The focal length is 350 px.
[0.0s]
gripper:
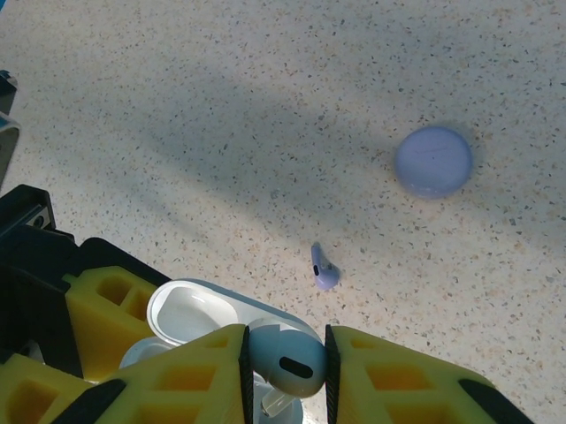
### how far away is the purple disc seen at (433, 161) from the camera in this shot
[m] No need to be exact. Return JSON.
{"estimate_m": 0.23}

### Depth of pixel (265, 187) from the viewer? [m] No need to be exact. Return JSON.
{"estimate_m": 0.28}

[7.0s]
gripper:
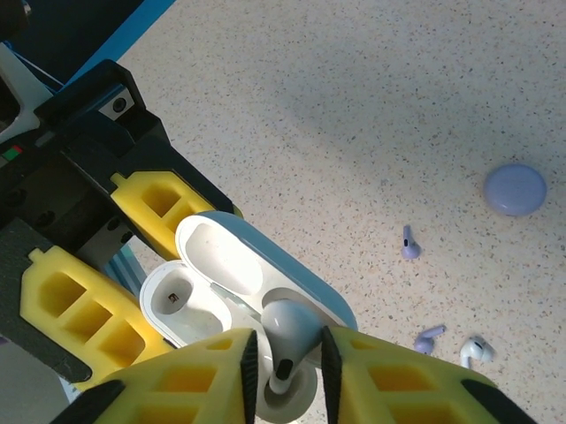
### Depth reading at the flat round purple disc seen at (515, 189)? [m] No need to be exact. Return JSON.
{"estimate_m": 0.31}

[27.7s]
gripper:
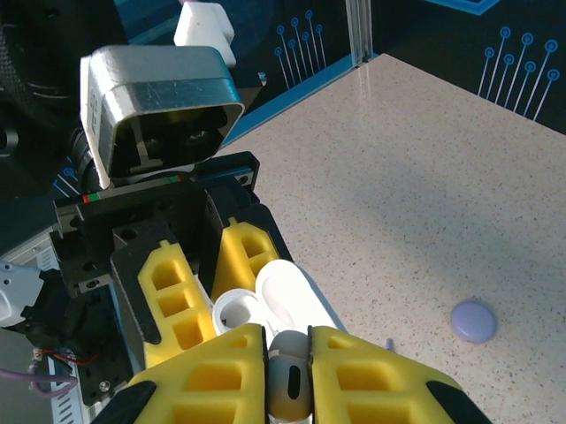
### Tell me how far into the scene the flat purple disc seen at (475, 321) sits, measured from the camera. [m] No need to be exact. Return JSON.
{"estimate_m": 0.40}

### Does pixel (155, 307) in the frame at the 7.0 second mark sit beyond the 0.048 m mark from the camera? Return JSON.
{"estimate": true}

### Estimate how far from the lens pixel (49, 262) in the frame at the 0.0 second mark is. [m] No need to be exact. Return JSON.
{"estimate_m": 0.11}

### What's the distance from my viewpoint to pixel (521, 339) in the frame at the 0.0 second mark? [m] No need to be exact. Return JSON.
{"estimate_m": 0.21}

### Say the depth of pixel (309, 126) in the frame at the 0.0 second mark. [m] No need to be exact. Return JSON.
{"estimate_m": 0.28}

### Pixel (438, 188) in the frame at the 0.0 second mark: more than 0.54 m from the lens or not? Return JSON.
{"estimate": false}

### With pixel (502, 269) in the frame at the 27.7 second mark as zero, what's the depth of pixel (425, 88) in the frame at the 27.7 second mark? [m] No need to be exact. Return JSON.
{"estimate_m": 0.25}

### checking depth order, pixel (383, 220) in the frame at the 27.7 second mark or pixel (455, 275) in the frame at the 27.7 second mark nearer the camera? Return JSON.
{"estimate": "pixel (455, 275) in the frame at the 27.7 second mark"}

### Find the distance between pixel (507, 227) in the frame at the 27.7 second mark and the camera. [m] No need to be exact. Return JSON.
{"estimate_m": 0.48}

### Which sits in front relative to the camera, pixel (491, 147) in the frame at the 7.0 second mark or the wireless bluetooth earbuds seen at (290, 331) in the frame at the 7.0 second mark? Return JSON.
{"estimate": "wireless bluetooth earbuds seen at (290, 331) in the frame at the 7.0 second mark"}

